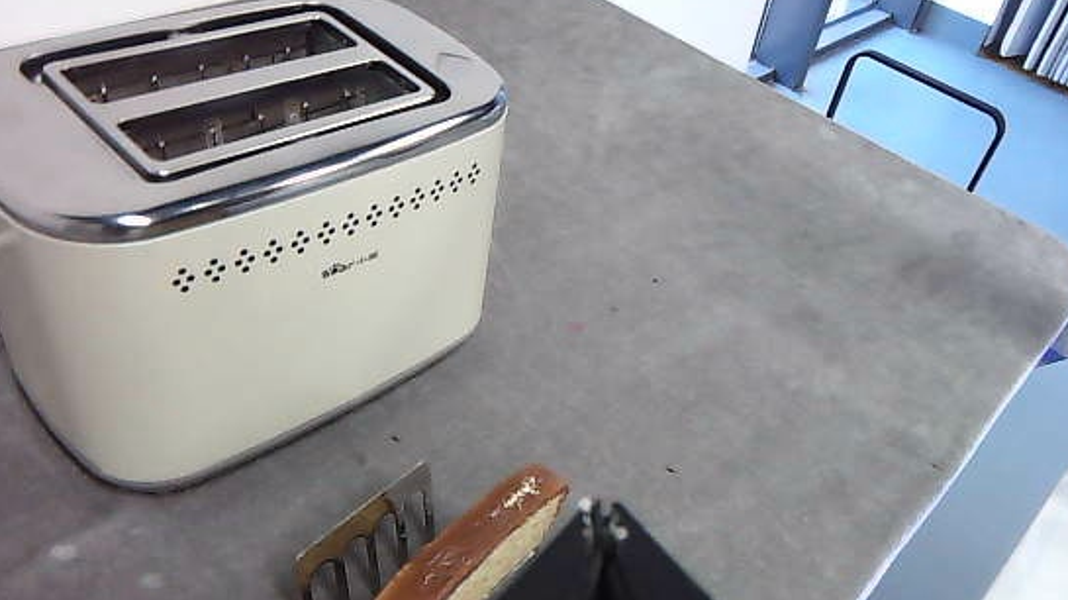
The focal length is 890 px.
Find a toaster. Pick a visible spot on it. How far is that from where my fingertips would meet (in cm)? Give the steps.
Where the fingertips would meet: pixel (601, 534), depth ≈ 13.3 cm
Toaster: pixel (228, 204), depth ≈ 36.7 cm
Ahead = object depth − fingertip depth = 36.7 − 13.3 = 23.4 cm
Right of the fingertips ≈ -15.3 cm
Down from the fingertips ≈ -8.8 cm
Distance = √(ahead² + right² + down²) = √(23.4² + (-15.3)² + (-8.8)²) = 29.3 cm
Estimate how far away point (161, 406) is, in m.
0.41
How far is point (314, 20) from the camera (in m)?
0.50
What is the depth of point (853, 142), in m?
0.91
